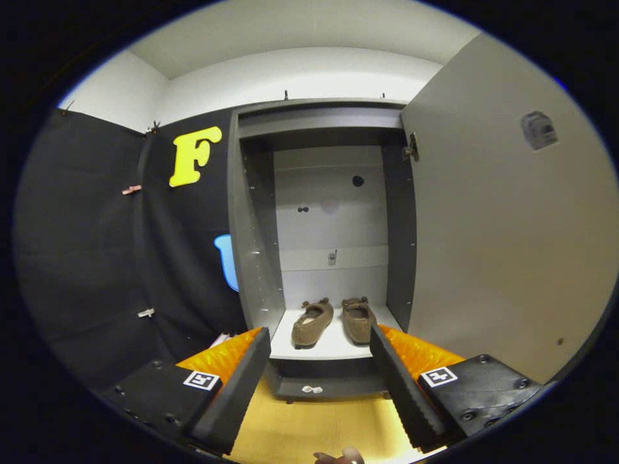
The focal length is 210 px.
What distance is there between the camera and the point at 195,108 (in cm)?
76.6

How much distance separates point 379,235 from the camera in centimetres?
61.7

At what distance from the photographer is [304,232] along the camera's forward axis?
0.641 m

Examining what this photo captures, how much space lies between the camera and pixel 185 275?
760mm

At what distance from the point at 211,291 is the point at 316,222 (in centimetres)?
54.8

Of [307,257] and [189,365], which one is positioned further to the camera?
[307,257]

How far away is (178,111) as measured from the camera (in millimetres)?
768

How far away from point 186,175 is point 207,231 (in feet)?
0.975

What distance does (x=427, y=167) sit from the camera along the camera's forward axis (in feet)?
0.993

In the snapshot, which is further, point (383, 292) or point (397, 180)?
point (383, 292)

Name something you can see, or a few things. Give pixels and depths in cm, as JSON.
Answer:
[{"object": "shoe cabinet", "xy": [255, 258], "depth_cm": 44.5}]

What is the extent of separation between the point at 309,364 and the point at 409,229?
1.836 feet

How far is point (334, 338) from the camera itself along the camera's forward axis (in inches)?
17.90

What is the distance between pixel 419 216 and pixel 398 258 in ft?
0.590

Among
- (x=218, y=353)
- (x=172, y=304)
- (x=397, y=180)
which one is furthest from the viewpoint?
(x=172, y=304)

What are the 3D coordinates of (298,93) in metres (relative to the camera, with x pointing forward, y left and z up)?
(0.758, 0.062, 0.718)

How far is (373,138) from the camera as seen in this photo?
46.0 cm

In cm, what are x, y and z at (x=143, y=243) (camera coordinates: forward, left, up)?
(73.7, 75.4, -4.7)
